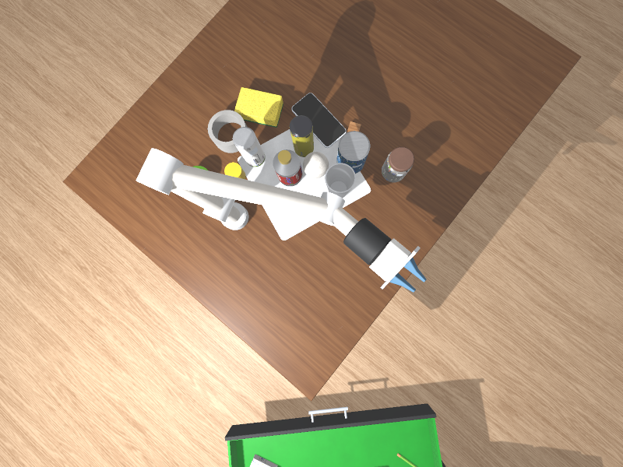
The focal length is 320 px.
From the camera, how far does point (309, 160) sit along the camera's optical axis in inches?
31.56

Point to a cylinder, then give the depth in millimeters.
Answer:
[234, 170], 822 millimeters

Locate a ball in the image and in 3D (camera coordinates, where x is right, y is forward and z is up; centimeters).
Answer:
(315, 164), at (1.1, 79.8, 17.0)

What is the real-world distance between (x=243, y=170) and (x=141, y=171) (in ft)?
1.19

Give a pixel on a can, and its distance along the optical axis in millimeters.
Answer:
(248, 146), 740 millimeters

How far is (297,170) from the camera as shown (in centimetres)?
77.5

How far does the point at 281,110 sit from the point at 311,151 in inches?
5.89

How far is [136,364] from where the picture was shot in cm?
143.8

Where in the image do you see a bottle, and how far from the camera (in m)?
[287,167], 0.751 m

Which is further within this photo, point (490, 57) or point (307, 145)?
point (490, 57)

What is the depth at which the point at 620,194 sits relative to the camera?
1.46 m

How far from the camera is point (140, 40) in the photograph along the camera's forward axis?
5.390 ft

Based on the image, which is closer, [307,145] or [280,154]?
[280,154]

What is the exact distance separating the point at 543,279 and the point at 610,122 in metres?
0.81

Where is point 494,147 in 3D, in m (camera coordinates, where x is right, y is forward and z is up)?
(0.482, 0.855, 0.227)

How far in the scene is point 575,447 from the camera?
4.377 ft

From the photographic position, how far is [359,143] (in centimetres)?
75.4

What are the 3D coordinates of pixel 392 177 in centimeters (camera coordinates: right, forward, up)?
(20.2, 80.6, 14.0)

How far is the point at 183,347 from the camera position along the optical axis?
1.44 meters

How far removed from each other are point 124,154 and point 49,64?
128.2 centimetres

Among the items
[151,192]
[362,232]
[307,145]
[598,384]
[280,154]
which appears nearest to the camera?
[362,232]
